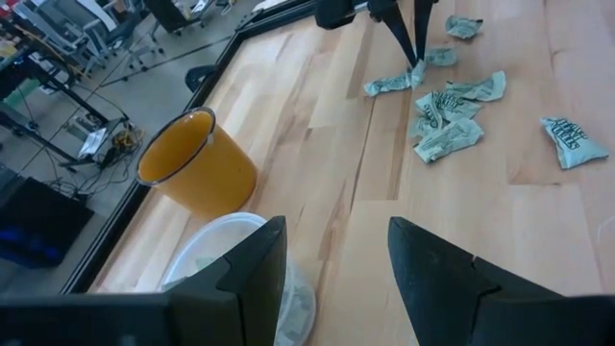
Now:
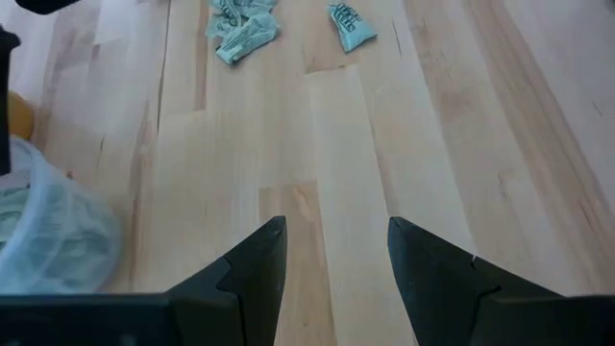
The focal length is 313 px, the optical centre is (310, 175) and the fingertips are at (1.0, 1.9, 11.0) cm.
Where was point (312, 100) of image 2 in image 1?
[517, 214]
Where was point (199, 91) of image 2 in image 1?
[393, 182]
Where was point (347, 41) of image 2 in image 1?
[566, 158]
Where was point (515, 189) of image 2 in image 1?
out of view
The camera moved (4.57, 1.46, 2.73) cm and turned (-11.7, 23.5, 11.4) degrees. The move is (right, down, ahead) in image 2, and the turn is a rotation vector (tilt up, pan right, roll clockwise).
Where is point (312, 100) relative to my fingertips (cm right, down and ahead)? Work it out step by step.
Same point in image 1: (517, 214)
Lens distortion: small
Corrected for the turn = (517, 214) rotated by (11.7, -23.5, -11.4) degrees = (363, 124)
Parallax in x = 363 − 312 = 51 px
Pixels from centre = 363 − 310 = 53 px
Depth = (focal length × move right − pixels from centre × move ahead) ÷ parallax = (313 × 4.57 − 53 × 2.73) ÷ 51 = (1430.41 − 144.69) ÷ 51 = 1285.72 ÷ 51 = 25.2 cm
Right of the camera = (x − centre x) × depth ÷ focal length = (312 − 310) × 25.2 ÷ 313 = 0.2 cm
Down from the camera = (y − centre y) × depth ÷ focal length = (100 − 175) × 25.2 ÷ 313 = -6.0 cm
Offset = (right, down, depth) − fingertips = (0.2, -6.0, 25.2) − (1.0, 1.9, 11.0) = (-0.8, -7.9, 14.2) cm
Between the fingers? no
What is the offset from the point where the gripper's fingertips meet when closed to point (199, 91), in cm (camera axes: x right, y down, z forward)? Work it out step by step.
Same point in image 1: (393, 182)
Lens distortion: small
Corrected for the turn = (393, 182) rotated by (11.7, -23.5, -11.4) degrees = (256, 114)
Parallax in x = 256 − 199 = 57 px
Pixels from centre = 256 − 310 = -54 px
Depth = (focal length × move right − pixels from centre × move ahead) ÷ parallax = (313 × 4.57 − (-54) × 2.73) ÷ 57 = (1430.41 − (-147.42)) ÷ 57 = 1577.83 ÷ 57 = 27.7 cm
Right of the camera = (x − centre x) × depth ÷ focal length = (199 − 310) × 27.7 ÷ 313 = -9.8 cm
Down from the camera = (y − centre y) × depth ÷ focal length = (91 − 175) × 27.7 ÷ 313 = -7.4 cm
Offset = (right, down, depth) − fingertips = (-9.8, -7.4, 27.7) − (1.0, 1.9, 11.0) = (-10.8, -9.3, 16.7) cm
Between the fingers? no
